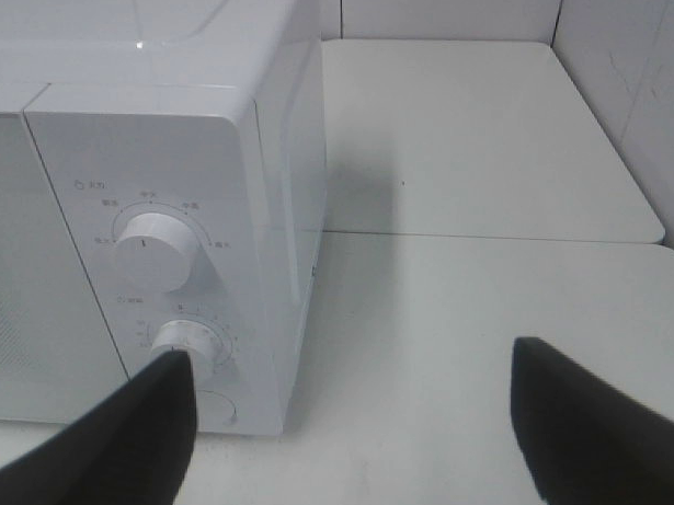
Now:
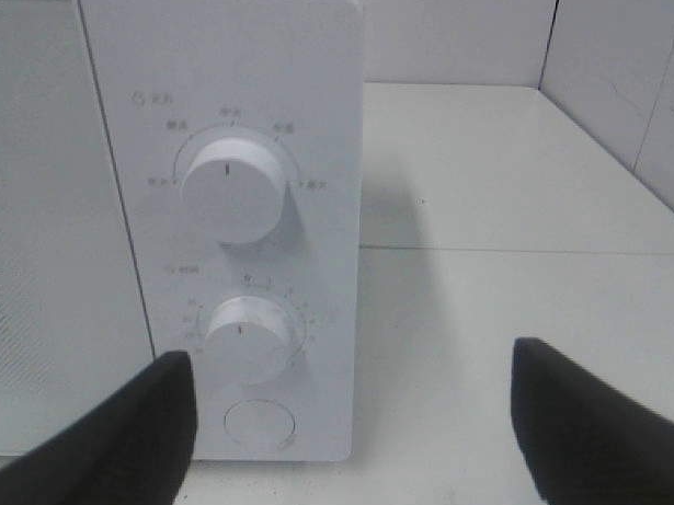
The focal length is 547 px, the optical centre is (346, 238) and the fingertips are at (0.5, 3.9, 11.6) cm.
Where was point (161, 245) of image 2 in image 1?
[112, 283]
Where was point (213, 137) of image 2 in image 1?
[137, 212]
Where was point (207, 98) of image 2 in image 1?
[130, 184]
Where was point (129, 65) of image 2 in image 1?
[69, 162]
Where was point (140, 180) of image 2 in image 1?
[89, 238]
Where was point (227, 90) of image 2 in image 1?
[142, 180]
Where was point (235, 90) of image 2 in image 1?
[148, 180]
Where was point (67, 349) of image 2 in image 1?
[55, 351]
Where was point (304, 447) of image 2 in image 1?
[245, 425]
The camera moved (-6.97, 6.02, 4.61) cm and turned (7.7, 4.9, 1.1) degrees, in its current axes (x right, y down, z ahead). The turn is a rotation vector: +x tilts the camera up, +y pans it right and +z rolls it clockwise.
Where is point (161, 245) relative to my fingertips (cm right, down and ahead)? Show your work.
Same point in image 1: (112, 283)
Lens distortion: small
With the camera's turn undone = (112, 283) rotated by (-7.7, -4.9, -1.1) degrees = (50, 367)
Disparity in y = 367 - 245 = 122 px
Pixels from centre = 367 - 238 = 129 px
Depth = (focal length · move down - pixels from centre · move ahead) / disparity = (547 · 6.02 - 129 · 4.61) / 122 = (3292.94 - 594.69) / 122 = 2698.25 / 122 = 22.1 cm
Right of the camera = (x - centre x) · depth / focal length = (161 - 346) · 22.1 / 547 = -7.5 cm
Down from the camera = (y - centre y) · depth / focal length = (245 - 238) · 22.1 / 547 = 0.3 cm
Offset = (right, down, depth) - fingertips = (-7.5, 0.3, 22.1) - (0.5, 3.9, 11.6) = (-8.0, -3.6, 10.5) cm
Would closing now pinch that exact spot? no
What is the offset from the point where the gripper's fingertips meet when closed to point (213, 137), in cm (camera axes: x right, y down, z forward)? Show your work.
Same point in image 1: (137, 212)
Lens distortion: small
With the camera's turn undone = (137, 212) rotated by (-7.7, -4.9, -1.1) degrees = (81, 291)
Disparity in y = 291 - 137 = 154 px
Pixels from centre = 291 - 238 = 53 px
Depth = (focal length · move down - pixels from centre · move ahead) / disparity = (547 · 6.02 - 53 · 4.61) / 154 = (3292.94 - 244.33) / 154 = 3048.61 / 154 = 19.8 cm
Right of the camera = (x - centre x) · depth / focal length = (213 - 346) · 19.8 / 547 = -4.8 cm
Down from the camera = (y - centre y) · depth / focal length = (137 - 238) · 19.8 / 547 = -3.7 cm
Offset = (right, down, depth) - fingertips = (-4.8, -3.7, 19.8) - (0.5, 3.9, 11.6) = (-5.3, -7.6, 8.2) cm
Would closing now pinch that exact spot? no
